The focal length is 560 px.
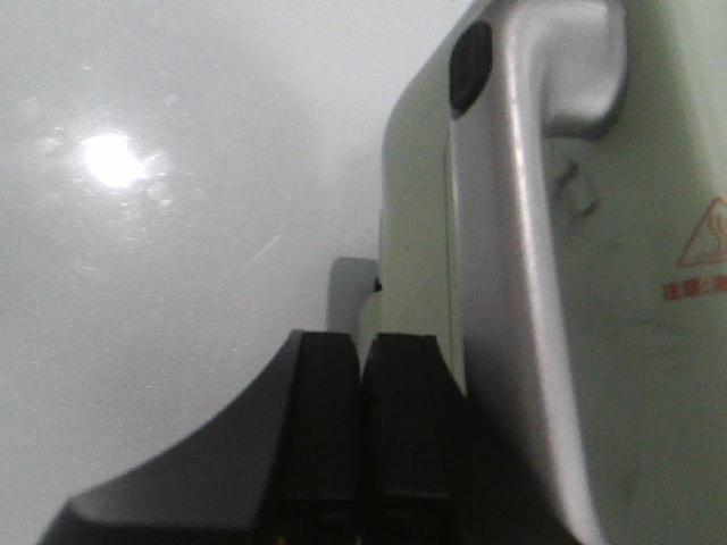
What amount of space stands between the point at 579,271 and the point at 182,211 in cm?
24.3

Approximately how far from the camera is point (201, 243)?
322 millimetres

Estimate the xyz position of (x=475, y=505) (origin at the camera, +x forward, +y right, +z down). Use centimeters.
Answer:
(6.9, 1.4, 3.2)

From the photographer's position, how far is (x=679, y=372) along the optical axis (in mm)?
116

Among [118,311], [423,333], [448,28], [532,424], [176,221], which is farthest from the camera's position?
[448,28]

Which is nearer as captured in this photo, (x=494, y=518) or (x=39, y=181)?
(x=494, y=518)

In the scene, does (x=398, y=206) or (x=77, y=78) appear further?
(x=77, y=78)

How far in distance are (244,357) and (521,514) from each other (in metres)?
0.259

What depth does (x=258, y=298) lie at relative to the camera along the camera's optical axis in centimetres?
32.6

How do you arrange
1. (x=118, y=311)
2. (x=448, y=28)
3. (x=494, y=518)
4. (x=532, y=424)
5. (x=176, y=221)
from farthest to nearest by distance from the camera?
1. (x=448, y=28)
2. (x=176, y=221)
3. (x=118, y=311)
4. (x=532, y=424)
5. (x=494, y=518)

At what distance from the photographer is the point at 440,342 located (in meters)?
0.153

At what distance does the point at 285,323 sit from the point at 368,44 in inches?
9.08

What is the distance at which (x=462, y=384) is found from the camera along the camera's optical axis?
0.368ft

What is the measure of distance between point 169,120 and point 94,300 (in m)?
0.118

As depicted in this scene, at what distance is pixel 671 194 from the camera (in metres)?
0.122

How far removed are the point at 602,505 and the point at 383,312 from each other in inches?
3.84

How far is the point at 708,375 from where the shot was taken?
0.110 meters

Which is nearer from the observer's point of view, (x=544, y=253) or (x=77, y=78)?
(x=544, y=253)

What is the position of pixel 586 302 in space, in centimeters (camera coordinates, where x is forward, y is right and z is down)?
(14.0, 5.6, 1.4)

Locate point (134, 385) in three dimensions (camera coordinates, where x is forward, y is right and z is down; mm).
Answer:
(283, -116, 70)

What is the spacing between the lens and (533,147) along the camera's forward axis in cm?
11.1

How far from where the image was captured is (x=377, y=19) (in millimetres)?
443

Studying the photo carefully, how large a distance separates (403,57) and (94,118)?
0.234 metres
